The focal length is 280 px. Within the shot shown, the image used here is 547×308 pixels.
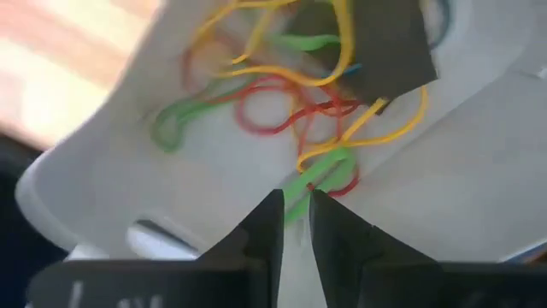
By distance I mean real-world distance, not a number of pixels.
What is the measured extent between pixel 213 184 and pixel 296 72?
0.09 m

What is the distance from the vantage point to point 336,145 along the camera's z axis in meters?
0.16

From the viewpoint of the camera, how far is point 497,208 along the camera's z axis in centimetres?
10.2

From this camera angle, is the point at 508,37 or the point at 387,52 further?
the point at 508,37

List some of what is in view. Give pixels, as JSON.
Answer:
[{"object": "green rubber band", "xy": [318, 181]}]

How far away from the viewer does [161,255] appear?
0.430 feet

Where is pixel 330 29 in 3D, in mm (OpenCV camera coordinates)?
(24, -50, 114)

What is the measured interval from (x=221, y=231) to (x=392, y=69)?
129 millimetres

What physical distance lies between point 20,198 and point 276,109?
11.7 centimetres

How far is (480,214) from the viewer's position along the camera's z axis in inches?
4.15

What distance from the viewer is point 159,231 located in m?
0.14

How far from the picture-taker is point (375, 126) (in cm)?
15.6

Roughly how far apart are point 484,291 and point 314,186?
14.2 centimetres

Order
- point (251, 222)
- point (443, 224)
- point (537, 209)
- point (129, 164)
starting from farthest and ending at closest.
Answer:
1. point (129, 164)
2. point (443, 224)
3. point (537, 209)
4. point (251, 222)

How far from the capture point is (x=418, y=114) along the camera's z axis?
14.9cm

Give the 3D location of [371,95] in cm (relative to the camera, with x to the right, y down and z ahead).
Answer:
(4.2, -2.4, 11.6)

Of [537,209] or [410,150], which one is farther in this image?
[410,150]

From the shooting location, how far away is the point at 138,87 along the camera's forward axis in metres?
0.12
